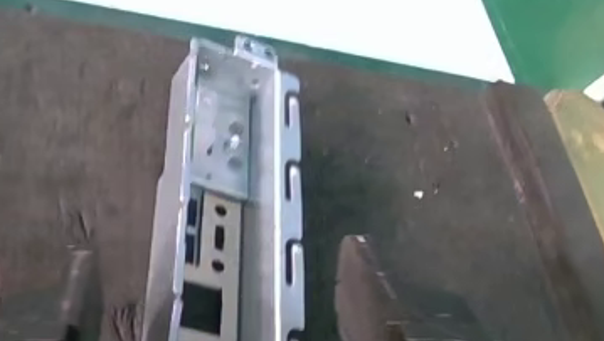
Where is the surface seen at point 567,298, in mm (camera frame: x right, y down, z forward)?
(88, 44, 261)

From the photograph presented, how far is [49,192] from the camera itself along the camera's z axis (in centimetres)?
18.4

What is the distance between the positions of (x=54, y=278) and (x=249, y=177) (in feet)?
0.205

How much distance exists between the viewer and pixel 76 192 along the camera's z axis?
18.8 centimetres

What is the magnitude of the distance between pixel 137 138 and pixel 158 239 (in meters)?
0.034

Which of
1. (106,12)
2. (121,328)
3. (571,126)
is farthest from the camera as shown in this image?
(571,126)

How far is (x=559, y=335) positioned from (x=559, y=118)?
96mm

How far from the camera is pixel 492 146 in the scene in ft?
0.945

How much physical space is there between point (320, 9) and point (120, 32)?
0.933 feet

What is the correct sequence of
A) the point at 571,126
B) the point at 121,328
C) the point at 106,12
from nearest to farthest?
the point at 121,328 → the point at 106,12 → the point at 571,126

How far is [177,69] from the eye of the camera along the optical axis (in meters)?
0.230

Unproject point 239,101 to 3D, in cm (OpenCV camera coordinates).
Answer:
(-1.9, -2.0, 21.9)

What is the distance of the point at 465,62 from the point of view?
546 millimetres

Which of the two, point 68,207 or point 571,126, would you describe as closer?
point 68,207

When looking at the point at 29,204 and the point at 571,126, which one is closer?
the point at 29,204

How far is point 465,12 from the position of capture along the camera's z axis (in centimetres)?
58.0

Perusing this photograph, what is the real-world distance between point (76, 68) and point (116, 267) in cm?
6.3

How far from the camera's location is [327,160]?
24.2 cm

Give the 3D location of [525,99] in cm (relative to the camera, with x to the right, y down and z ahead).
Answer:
(8.6, -2.7, 31.1)

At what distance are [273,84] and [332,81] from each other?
0.173 ft

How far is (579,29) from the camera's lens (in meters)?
1.564

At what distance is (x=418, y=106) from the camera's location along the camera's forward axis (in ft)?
0.917

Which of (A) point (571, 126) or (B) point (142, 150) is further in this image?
(A) point (571, 126)
